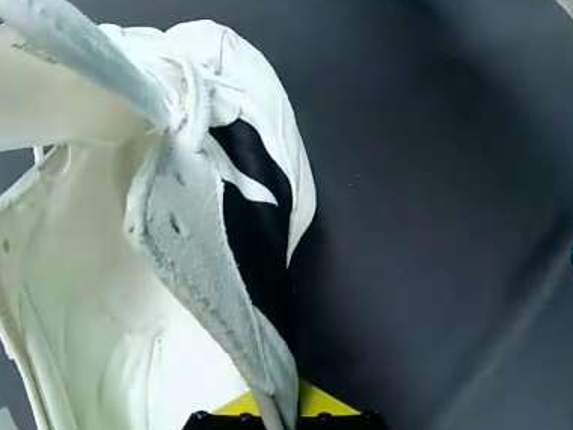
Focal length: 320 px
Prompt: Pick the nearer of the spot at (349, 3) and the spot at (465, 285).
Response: the spot at (465, 285)

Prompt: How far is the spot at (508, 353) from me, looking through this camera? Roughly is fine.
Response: about 20 centimetres

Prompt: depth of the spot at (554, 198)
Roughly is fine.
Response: about 22 centimetres

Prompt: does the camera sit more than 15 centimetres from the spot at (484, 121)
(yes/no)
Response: yes

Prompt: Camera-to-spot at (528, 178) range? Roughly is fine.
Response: about 23 centimetres

